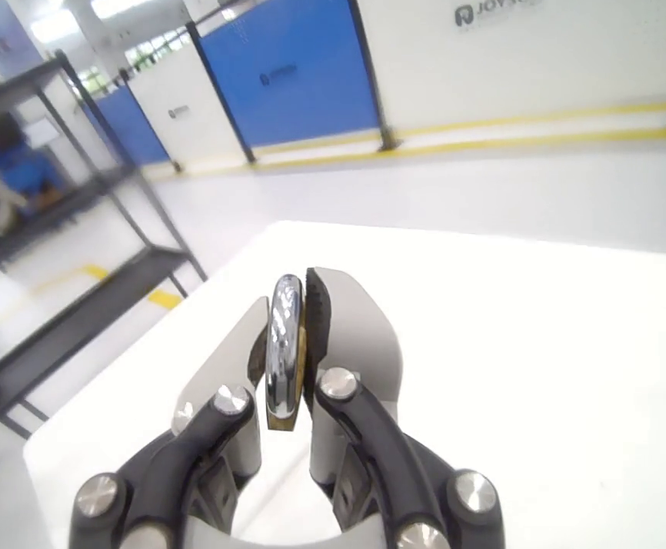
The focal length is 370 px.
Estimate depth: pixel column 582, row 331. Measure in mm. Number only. 344
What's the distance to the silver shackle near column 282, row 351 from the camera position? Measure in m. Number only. 0.097
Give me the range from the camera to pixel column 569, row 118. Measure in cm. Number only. 192.2
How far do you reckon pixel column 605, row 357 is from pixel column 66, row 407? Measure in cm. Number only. 66.9
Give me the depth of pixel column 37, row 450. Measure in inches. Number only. 17.6
